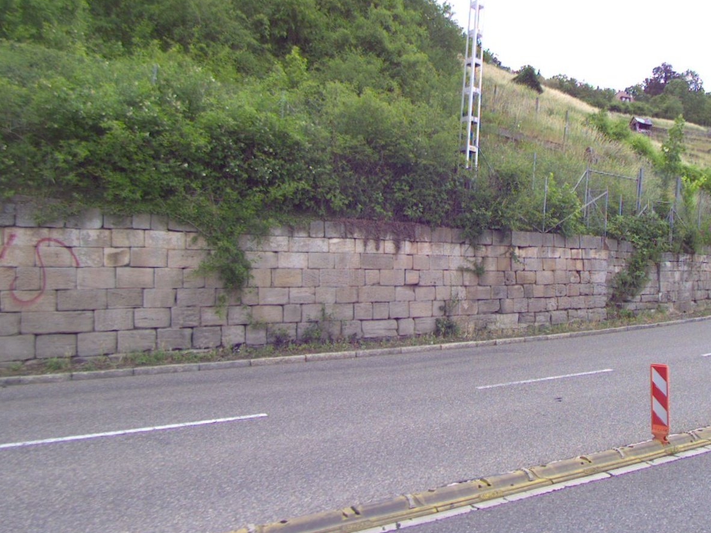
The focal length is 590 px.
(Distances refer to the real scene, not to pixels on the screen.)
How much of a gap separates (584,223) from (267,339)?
967 cm

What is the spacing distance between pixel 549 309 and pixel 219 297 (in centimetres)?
793

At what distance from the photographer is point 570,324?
45.4 ft

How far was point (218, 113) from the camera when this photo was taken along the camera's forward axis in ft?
31.8

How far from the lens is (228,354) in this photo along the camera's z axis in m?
9.68

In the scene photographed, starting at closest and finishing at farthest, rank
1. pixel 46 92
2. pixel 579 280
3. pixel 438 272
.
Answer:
1. pixel 46 92
2. pixel 438 272
3. pixel 579 280

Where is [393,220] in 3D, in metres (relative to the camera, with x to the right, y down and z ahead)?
(0.76, -0.86, 11.51)

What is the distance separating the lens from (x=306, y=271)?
10720 millimetres

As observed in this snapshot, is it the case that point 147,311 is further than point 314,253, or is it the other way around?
point 314,253

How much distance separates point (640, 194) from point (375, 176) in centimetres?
1227

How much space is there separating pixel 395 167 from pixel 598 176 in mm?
8356

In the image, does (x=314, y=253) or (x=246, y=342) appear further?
(x=314, y=253)

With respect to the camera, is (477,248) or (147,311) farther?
(477,248)

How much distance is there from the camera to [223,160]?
10.2 m

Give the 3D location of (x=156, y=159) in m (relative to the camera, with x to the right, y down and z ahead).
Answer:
(-3.04, -1.58, 9.54)

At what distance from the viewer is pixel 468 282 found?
12513 mm

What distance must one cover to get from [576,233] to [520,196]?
2623 mm

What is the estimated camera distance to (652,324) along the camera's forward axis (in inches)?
593

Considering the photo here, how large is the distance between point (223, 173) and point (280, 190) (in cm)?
106

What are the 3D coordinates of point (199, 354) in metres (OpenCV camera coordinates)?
(-2.41, 1.33, 9.61)

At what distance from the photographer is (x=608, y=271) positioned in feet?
53.1

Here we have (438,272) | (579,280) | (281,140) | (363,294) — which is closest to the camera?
(281,140)

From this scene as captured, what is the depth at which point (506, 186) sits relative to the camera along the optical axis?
507 inches
